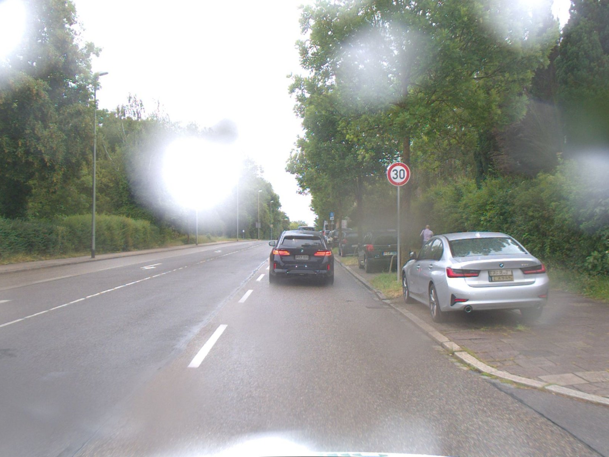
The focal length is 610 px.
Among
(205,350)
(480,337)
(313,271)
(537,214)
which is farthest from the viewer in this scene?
(537,214)

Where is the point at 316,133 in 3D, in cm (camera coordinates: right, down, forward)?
(59, -449, 3056)

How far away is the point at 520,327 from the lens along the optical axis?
9.55 m

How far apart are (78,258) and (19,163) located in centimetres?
587

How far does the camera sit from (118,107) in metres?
57.2

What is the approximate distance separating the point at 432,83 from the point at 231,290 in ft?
22.9

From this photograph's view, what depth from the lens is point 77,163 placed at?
31.6 meters

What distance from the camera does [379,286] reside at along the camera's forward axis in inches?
656

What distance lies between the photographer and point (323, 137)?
29557 mm

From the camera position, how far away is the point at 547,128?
2028cm

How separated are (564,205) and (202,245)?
54.5 metres

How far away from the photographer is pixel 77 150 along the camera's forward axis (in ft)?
100

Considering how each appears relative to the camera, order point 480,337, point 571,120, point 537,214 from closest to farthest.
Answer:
1. point 480,337
2. point 537,214
3. point 571,120

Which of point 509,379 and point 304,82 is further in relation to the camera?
point 304,82

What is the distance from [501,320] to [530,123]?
11468 millimetres

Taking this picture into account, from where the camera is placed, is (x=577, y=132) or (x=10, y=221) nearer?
(x=577, y=132)

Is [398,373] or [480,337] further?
[480,337]

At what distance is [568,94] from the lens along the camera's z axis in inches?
721

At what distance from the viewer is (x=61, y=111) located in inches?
1360

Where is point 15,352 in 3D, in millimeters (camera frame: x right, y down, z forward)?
(-3551, 1456, 7580)

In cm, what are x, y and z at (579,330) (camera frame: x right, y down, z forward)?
(409, 145, 913)

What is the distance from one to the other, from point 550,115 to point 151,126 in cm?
4184

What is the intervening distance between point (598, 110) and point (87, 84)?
2632 centimetres
